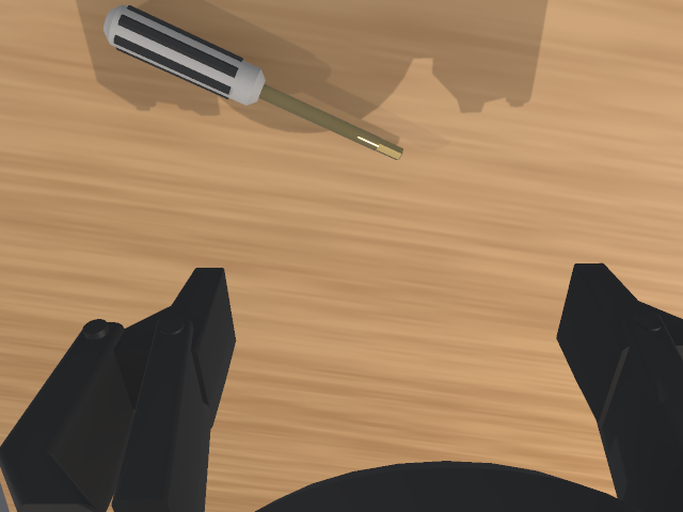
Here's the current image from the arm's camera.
The offset in depth of the surface at column 85, row 206 relative to the surface at column 421, row 29 is 45 mm.
The screwdriver @ column 218, row 70 and the surface at column 360, row 390 differ in depth, and the closer of them is the screwdriver @ column 218, row 70.
The picture puts the surface at column 49, row 322 at a depth of 283 mm.
The screwdriver @ column 218, row 70 lies at a distance from the surface at column 644, row 269 of about 203 mm.
The surface at column 644, row 269 sits 255 mm from the camera.
The surface at column 554, row 2 appears at a camera distance of 193 mm.
The picture puts the surface at column 62, row 270 at a depth of 264 mm.
